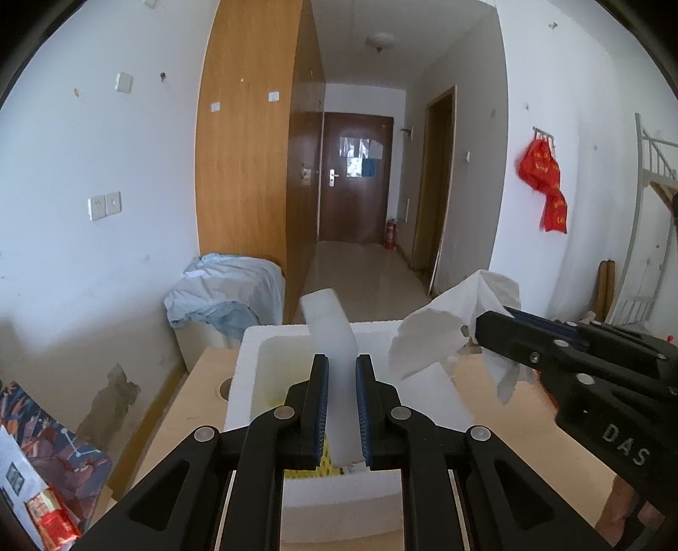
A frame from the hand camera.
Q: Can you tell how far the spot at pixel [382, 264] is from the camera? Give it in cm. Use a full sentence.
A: The camera sees the spot at pixel [382, 264] at a depth of 319 centimeters.
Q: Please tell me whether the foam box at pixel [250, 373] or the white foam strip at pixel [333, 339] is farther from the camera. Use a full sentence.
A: Of the foam box at pixel [250, 373] and the white foam strip at pixel [333, 339], the camera is farther from the foam box.
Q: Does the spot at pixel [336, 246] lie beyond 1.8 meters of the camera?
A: yep
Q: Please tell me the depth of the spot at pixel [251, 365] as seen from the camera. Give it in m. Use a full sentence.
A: Along the camera's viewing axis, the spot at pixel [251, 365] is 0.20 meters out.
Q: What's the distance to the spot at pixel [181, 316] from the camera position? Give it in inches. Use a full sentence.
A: The camera sees the spot at pixel [181, 316] at a depth of 43 inches.
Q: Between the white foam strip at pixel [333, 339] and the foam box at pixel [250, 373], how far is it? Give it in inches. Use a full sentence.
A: distance from the foam box at pixel [250, 373] to the white foam strip at pixel [333, 339] is roughly 4 inches
